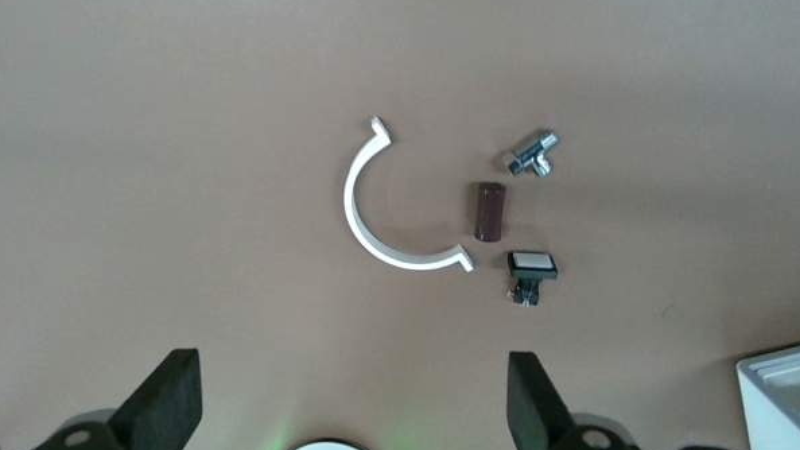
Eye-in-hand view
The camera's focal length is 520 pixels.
Figure out the distance from the fingertips to the metal fitting. Tell me briefly. -> roughly 42.1 cm
Need the left-right offset of the white-faced switch wrt the fingertips. Tell me briefly. -> 16.7 cm to the right, roughly.
In this image, how far are the gripper's fingertips from the small brown block? Tell me briefly. -> The gap is 41.4 cm.
What forward advance puts the fingertips level with the white-faced switch? Tell me briefly. -> Roughly 40.1 cm.
Is the gripper going to be short of the white curved clip even after moving 100 cm in the direction it points? Reply YES or NO. -> NO.
Is the pointing axis of your fingers within 2 cm of the white curved clip? Reply YES or NO. -> NO.
